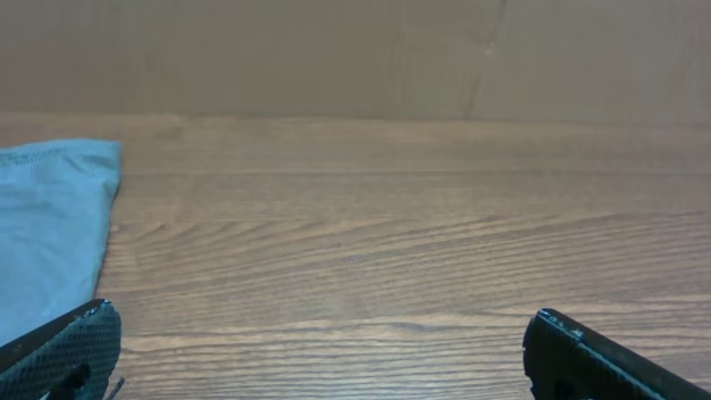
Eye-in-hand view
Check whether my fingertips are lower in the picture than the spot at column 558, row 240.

Yes.

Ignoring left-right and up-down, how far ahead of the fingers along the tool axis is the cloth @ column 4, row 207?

22.8 cm.

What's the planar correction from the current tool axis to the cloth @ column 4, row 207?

26.1 cm left / 10.5 cm down.

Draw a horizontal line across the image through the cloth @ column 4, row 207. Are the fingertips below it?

Yes.

